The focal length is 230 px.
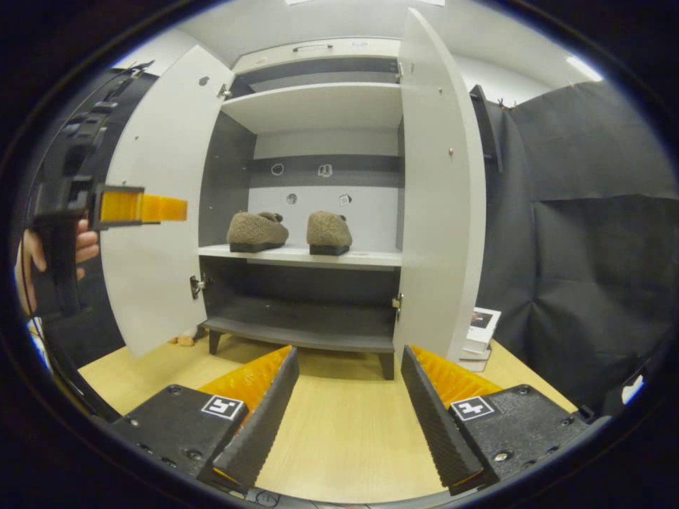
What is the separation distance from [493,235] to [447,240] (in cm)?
91.0

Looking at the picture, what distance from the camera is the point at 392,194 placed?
0.654 metres

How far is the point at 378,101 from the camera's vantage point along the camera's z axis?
1.494 feet

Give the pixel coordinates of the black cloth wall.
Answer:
(588,247)

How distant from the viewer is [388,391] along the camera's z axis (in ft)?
1.252

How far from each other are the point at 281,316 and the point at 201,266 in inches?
9.73

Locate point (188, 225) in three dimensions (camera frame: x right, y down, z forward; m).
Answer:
(-0.348, -0.079, 0.432)

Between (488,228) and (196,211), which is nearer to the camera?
(196,211)

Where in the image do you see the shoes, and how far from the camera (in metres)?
[256,230], 0.425 metres

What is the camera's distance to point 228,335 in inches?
23.62

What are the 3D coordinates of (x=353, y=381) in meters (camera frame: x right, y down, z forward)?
(0.027, 0.313, 0.421)

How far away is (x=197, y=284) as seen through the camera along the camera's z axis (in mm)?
457

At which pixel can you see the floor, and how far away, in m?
(348,424), 0.287 m

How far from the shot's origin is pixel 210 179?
19.48 inches

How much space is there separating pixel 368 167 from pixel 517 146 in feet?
3.008

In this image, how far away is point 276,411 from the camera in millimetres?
84

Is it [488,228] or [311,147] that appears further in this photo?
[488,228]

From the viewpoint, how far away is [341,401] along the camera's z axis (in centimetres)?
35.2

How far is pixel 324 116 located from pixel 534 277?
1.178 meters

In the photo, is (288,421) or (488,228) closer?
(288,421)
